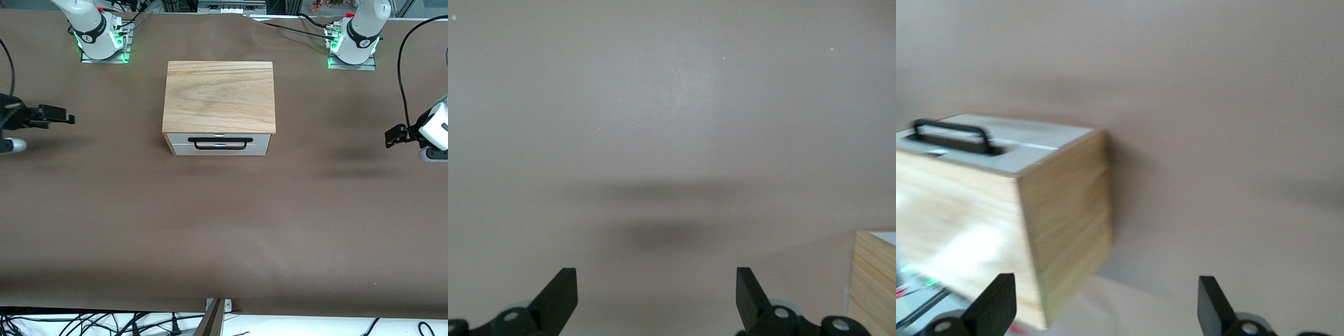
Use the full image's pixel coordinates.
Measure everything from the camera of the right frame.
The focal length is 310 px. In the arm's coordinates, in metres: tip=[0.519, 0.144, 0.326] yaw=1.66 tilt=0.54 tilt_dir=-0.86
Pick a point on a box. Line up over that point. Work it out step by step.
Box: pixel (1063, 232)
Spot straight below the gripper: (1222, 124)
Error right in the picture ≈ -0.196 m
Error up in the picture ≈ -0.155 m
Picture right, in the arm's axes = (cos(yaw), sin(yaw)) = (cos(1.66), sin(1.66)) = (-0.089, 0.996)
Picture up, in the arm's axes = (-sin(yaw), cos(yaw)) = (-0.996, -0.089)
Move = error right × picture right + error up × picture up = -0.196 × (-0.089, 0.996) + (-0.155) × (-0.996, -0.089) = (0.172, -0.181) m
New position = tip + move = (0.519, 0.144) + (0.172, -0.181) = (0.691, -0.037) m
Distance to move = √(0.172² + (-0.181)²) = 0.250 m
Lined up before the move (within 0.02 m)? 0.250 ≥ 0.02, so no
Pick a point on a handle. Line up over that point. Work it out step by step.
Handle: pixel (952, 138)
Spot straight below the gripper: (1222, 124)
Error right in the picture ≈ -0.388 m
Error up in the picture ≈ -0.029 m
Picture right, in the arm's axes = (cos(yaw), sin(yaw)) = (cos(1.66), sin(1.66)) = (-0.089, 0.996)
Picture up, in the arm's axes = (-sin(yaw), cos(yaw)) = (-0.996, -0.089)
Move = error right × picture right + error up × picture up = -0.388 × (-0.089, 0.996) + (-0.029) × (-0.996, -0.089) = (0.063, -0.384) m
New position = tip + move = (0.519, 0.144) + (0.063, -0.384) = (0.582, -0.240) m
Distance to move = √(0.063² + (-0.384)²) = 0.389 m
Lined up before the move (within 0.02 m)? 0.389 ≥ 0.02, so no
